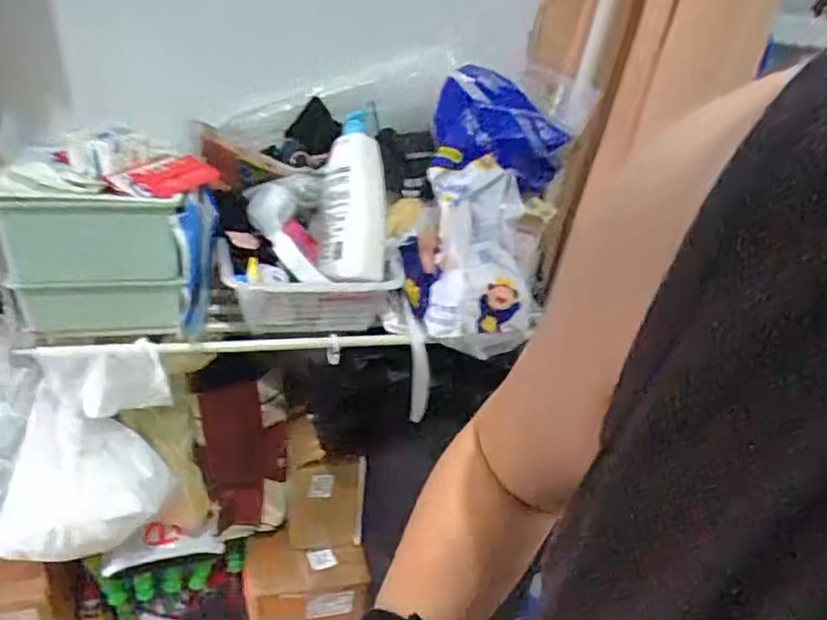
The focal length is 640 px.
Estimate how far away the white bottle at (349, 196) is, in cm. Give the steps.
Endpoints: (354, 111), (354, 281)
Actual size ~ 26.1 cm
Size in the image = 281 - 111 = 170 px
Distance = focal length * actual size / size in the image = 640 * 26.1 / 170 = 98.3 cm
